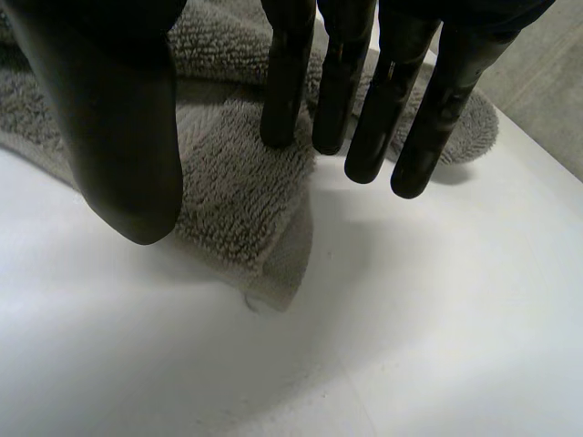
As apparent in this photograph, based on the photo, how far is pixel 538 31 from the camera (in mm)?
534

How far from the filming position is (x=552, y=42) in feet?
1.711

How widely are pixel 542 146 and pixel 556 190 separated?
0.585 feet

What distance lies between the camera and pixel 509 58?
1.863 ft

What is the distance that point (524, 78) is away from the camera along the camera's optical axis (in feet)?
1.816

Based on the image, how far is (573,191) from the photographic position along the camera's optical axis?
43.2cm

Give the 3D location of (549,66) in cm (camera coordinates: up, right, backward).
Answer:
(22.2, 38.7, -52.6)

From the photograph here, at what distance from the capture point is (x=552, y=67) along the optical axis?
524 mm

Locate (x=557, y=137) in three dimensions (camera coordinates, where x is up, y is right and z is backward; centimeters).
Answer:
(11.6, 39.7, -52.4)

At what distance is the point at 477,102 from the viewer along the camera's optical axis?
0.840 feet

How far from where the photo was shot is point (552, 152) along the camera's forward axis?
529mm

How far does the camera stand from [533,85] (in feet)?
1.785

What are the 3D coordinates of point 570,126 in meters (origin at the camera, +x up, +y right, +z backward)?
(0.129, 0.406, -0.511)
